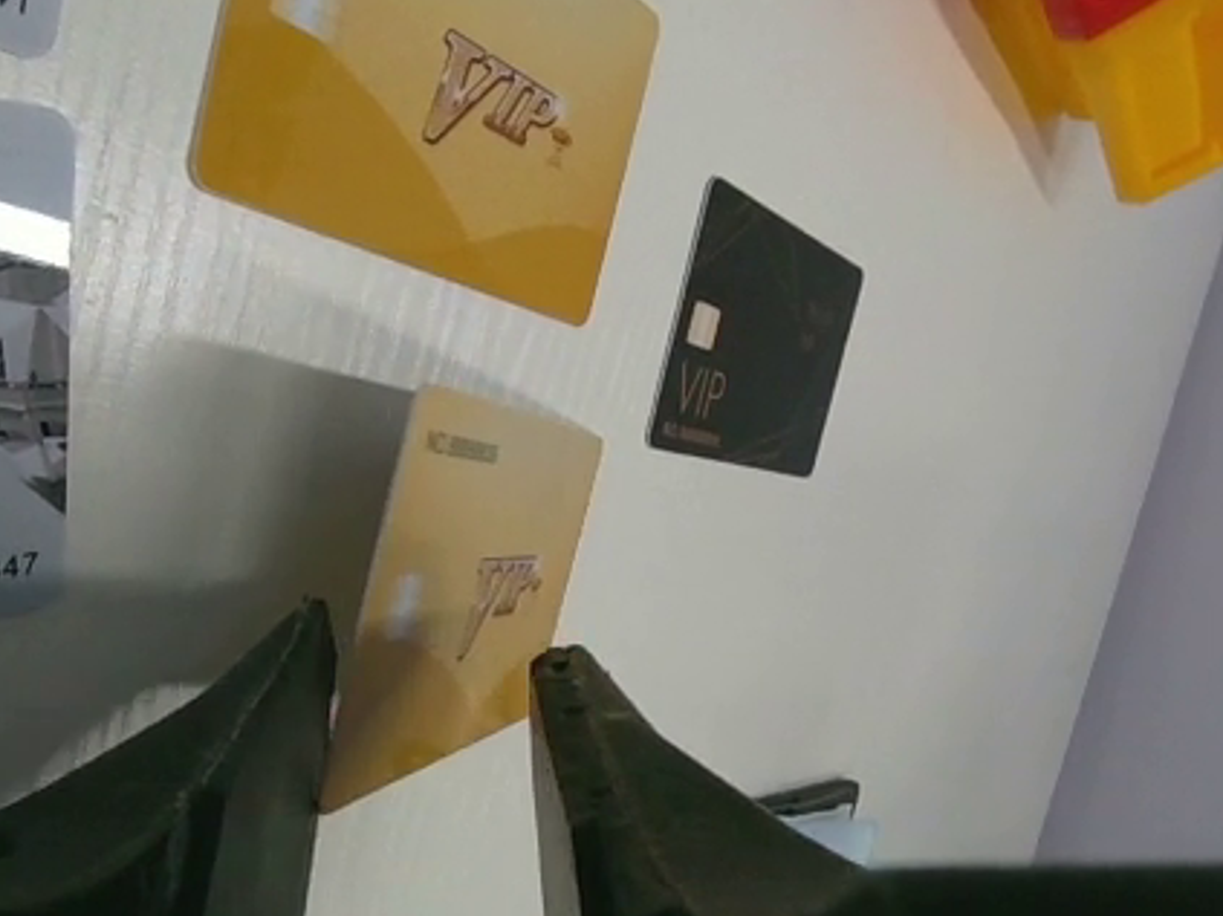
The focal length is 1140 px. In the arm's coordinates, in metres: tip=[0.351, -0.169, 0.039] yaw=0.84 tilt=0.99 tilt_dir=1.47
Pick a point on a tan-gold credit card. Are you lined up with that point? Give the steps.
Tan-gold credit card: at (426, 93)
Going straight down, the gripper lands at: (381, 648)
Offset right in the image ≈ 0.023 m
Offset up in the image ≈ 0.072 m
Image right, in the arm's axes = (cos(yaw), sin(yaw)) = (cos(0.84), sin(0.84)) = (0.667, 0.745)
Image up, in the arm's axes = (-sin(yaw), cos(yaw)) = (-0.745, 0.667)
Move = offset right × image right + offset up × image up = 0.023 × (0.667, 0.745) + 0.072 × (-0.745, 0.667) = (-0.038, 0.065) m
Target = tip + move = (0.351, -0.169) + (-0.038, 0.065) = (0.313, -0.104) m
Distance to move = √((-0.038)² + 0.065²) = 0.075 m
Lined up (within 0.02 m)? 0.075 ≥ 0.02, so no
